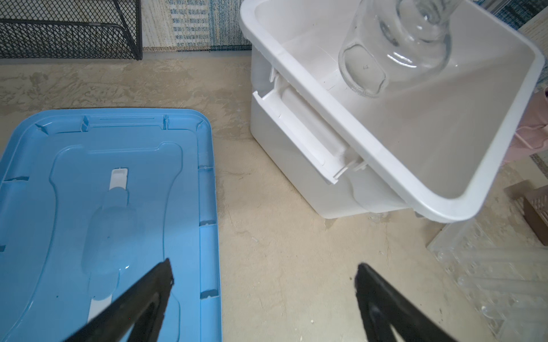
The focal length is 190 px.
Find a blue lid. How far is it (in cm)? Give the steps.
Position in the image: (92, 223)
Edges: (110, 109), (110, 295)
Size in the image = 295 − 109 = 186 px
True size ≈ 22.7 cm
Distance from the camera = focal length × true size / size in the image = 190 × 22.7 / 186 = 23.2 cm
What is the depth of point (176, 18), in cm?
34.6
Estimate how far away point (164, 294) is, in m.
0.089
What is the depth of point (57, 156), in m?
0.251
